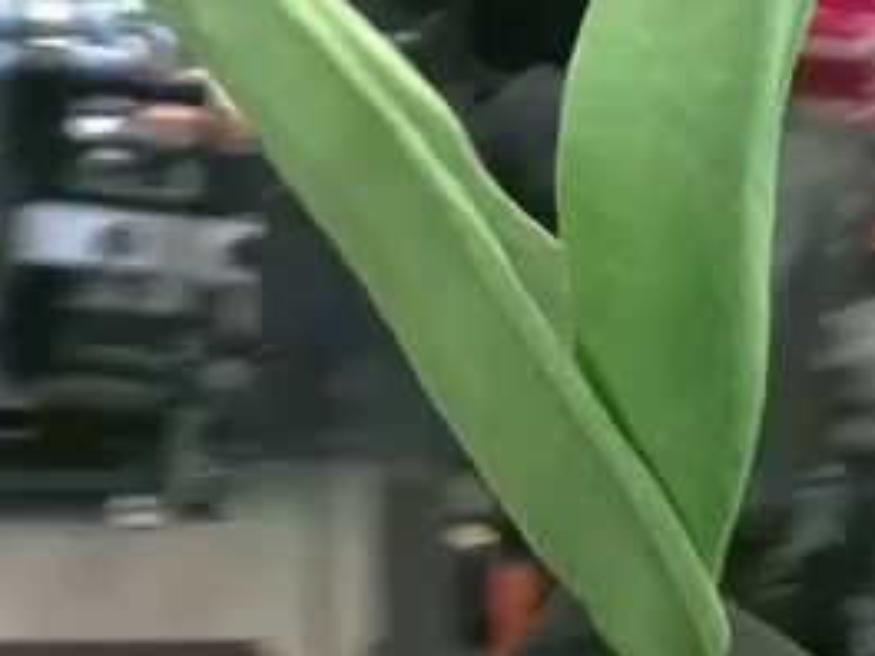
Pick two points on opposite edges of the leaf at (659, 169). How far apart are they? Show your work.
Real size ≈ 1.7 cm
Opposite edges: (562, 152), (773, 191)
Size in pixels = sqrt((773 - 562)^2 + (191 - 152)^2) = 215 px
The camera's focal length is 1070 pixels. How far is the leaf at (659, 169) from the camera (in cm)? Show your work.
Distance = focal length * real size / size in pixels = 1070 * 1.7 / 215 = 8.5 cm
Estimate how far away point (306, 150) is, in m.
0.08
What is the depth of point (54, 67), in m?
2.31
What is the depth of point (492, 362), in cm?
8.5
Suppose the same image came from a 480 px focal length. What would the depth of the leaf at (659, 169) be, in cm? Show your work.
Distance = focal length * real size / size in pixels = 480 * 1.7 / 215 = 3.8 cm
